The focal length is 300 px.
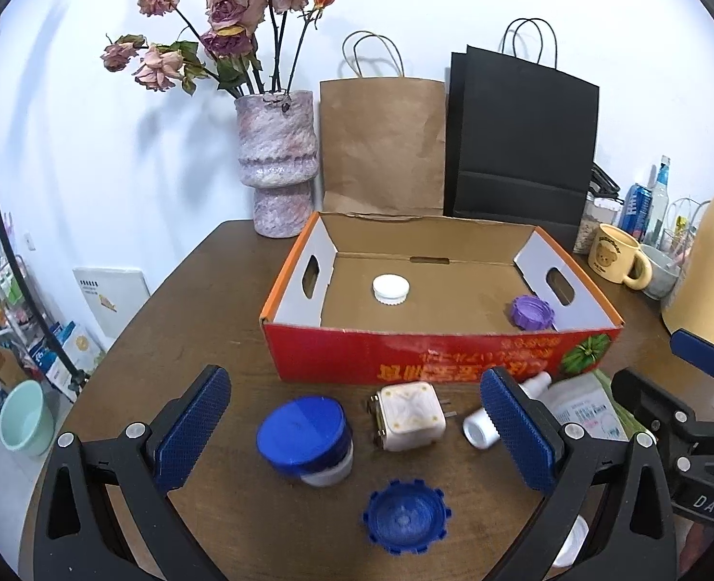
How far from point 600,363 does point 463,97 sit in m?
0.385

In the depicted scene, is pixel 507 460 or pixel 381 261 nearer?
pixel 507 460

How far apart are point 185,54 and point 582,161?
2.145 ft

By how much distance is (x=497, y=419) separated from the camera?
0.300ft

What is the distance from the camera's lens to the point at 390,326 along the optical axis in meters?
0.305

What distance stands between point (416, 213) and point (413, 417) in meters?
0.352

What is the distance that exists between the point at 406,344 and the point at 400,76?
443mm

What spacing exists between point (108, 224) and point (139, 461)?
34.03 inches

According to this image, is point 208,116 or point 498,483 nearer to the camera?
point 498,483

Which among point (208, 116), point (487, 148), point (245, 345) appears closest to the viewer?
point (245, 345)

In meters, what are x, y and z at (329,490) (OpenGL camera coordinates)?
(-0.019, -0.136, -0.168)

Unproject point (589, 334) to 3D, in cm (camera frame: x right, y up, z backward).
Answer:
(20.0, -4.0, -19.6)

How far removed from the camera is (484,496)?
0.157 metres

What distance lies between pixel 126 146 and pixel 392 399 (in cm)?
74.5

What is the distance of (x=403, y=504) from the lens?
0.152m

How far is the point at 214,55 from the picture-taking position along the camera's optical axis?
300mm

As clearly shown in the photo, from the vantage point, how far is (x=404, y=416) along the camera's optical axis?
187 mm

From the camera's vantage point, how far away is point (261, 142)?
1.211 feet

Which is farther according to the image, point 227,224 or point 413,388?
point 227,224

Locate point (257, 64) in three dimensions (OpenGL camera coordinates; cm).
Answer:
(-13.1, 29.7, -29.2)

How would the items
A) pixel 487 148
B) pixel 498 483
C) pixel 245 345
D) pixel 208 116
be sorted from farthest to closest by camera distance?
pixel 208 116, pixel 487 148, pixel 245 345, pixel 498 483

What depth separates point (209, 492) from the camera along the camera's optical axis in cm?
15.6

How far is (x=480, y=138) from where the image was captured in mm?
361
